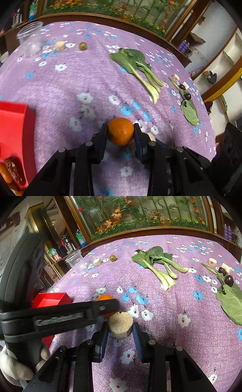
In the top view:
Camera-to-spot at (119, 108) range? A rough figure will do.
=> I'd estimate 6 inches.
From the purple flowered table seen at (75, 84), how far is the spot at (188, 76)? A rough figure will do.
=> 23 inches or so.
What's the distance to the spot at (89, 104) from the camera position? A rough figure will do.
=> Roughly 6 inches.
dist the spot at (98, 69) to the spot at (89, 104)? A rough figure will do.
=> About 3 inches apart.
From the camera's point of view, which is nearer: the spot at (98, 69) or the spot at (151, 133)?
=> That would be the spot at (151, 133).
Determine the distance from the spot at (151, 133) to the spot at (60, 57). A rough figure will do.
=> That's roughly 10 inches.
